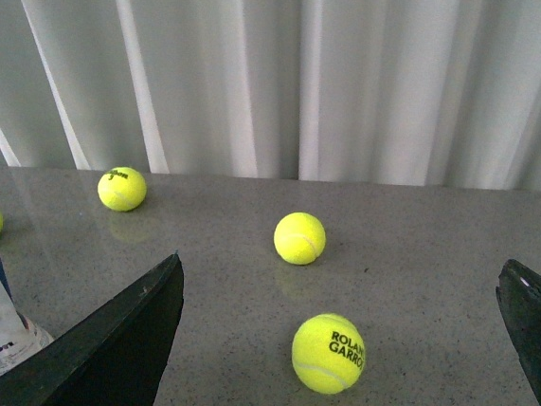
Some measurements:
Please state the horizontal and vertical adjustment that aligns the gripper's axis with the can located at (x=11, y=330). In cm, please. The gripper should go 25.1 centimetres to the left and 19.2 centimetres down.
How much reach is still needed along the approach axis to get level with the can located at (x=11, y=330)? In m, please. About 0.131 metres.
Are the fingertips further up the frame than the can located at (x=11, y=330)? Yes.
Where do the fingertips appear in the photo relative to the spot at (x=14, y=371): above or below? In the photo, the fingertips are above the spot at (x=14, y=371).
